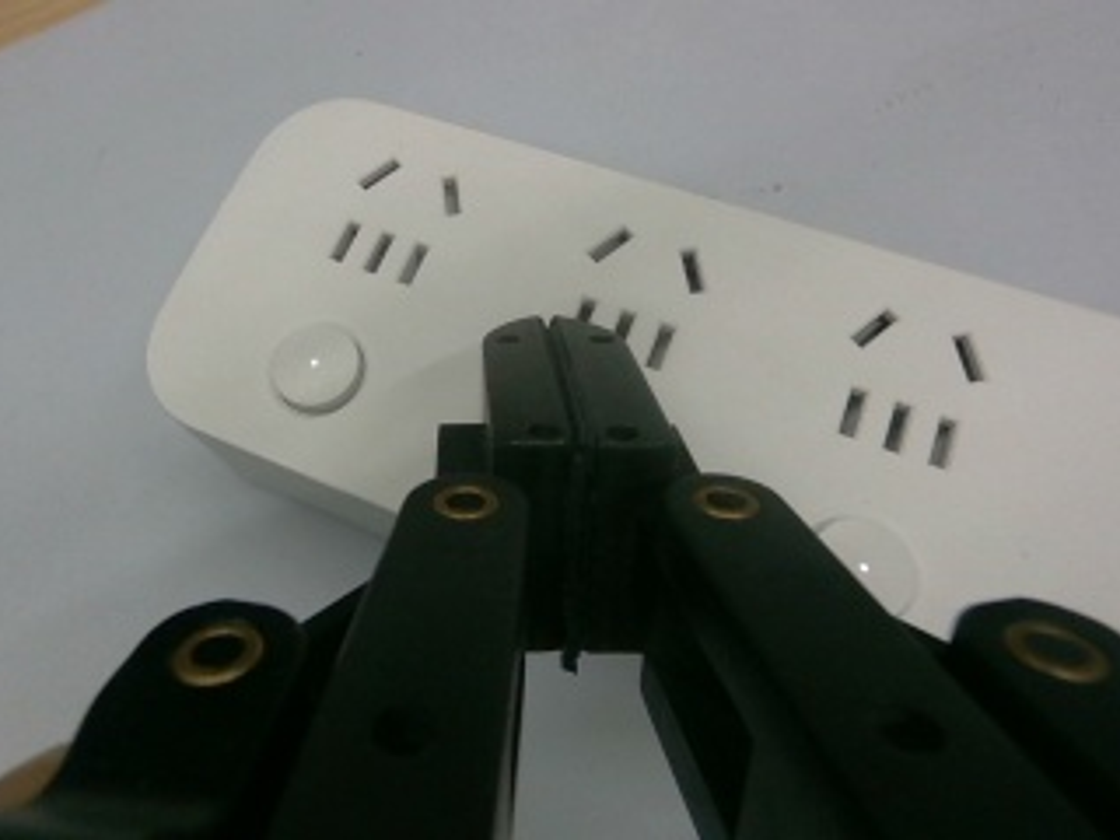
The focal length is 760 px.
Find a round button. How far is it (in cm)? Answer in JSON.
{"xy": [316, 358], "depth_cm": 12.4}
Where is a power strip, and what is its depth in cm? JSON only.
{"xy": [992, 432], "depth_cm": 11.2}
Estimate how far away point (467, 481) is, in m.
0.08
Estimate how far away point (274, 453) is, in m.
0.12
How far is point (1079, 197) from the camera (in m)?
0.16
